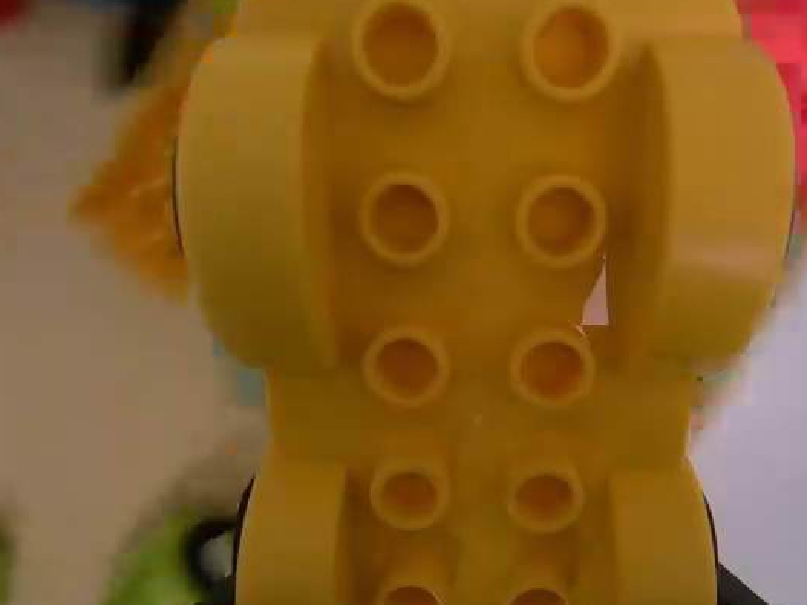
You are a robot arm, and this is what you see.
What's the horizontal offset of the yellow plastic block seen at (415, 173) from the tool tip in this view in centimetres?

Left by 0.6 cm.

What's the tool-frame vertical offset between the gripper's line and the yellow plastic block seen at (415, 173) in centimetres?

Up by 6.4 cm.

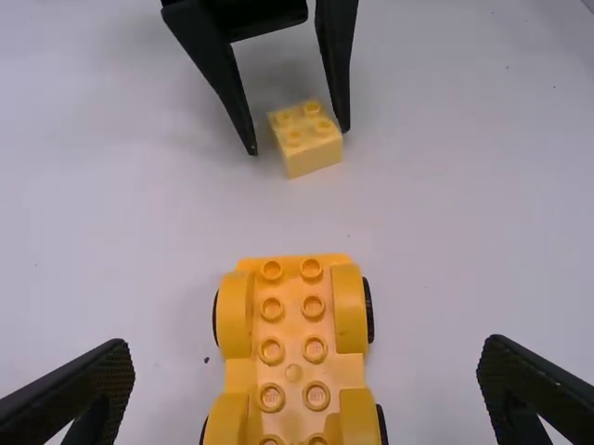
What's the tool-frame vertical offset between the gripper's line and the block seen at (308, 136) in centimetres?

Up by 3.1 cm.

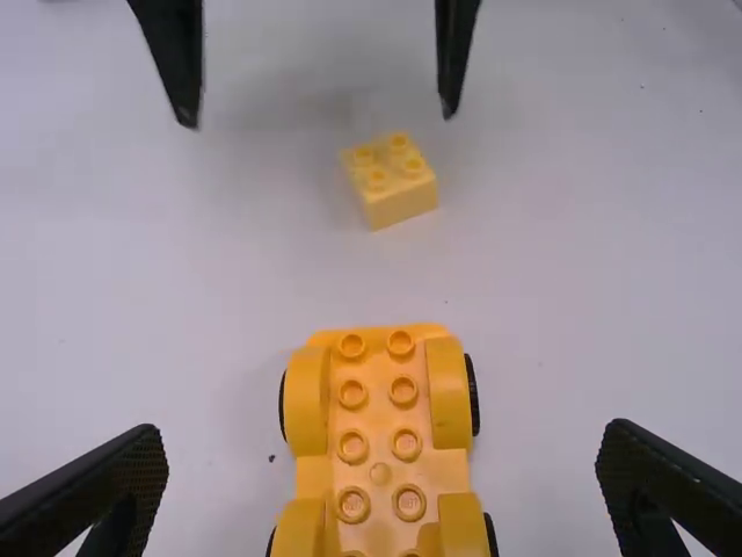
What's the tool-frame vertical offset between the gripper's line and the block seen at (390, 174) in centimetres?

Up by 2.9 cm.

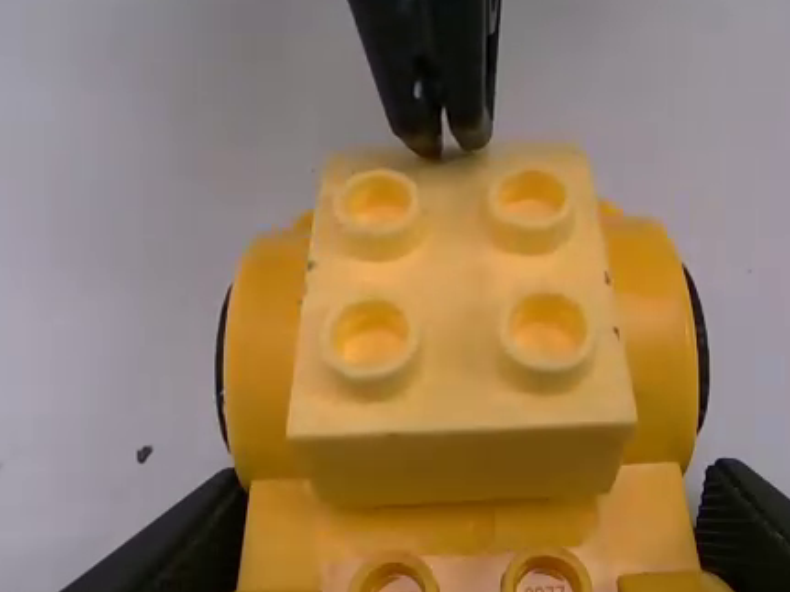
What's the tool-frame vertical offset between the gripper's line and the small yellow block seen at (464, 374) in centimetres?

Up by 3.1 cm.

